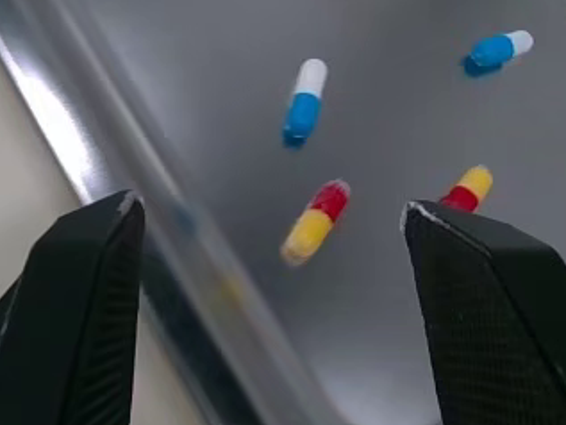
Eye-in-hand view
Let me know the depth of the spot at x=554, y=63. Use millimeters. 223 mm
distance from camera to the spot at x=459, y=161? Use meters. 0.201 m
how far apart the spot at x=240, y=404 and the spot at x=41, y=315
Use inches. 3.1 in
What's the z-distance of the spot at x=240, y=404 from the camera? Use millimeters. 139 mm
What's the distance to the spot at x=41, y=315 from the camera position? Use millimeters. 67 mm
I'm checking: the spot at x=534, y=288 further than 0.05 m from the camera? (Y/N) Y
